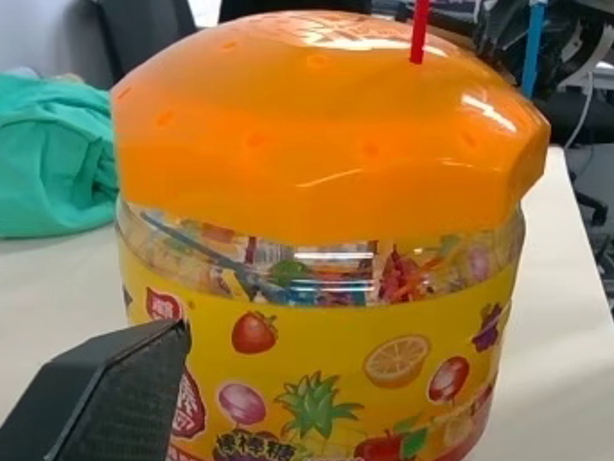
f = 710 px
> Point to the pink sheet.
no pink sheet in view
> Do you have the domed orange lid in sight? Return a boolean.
true
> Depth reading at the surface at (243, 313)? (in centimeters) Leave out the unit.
16.6
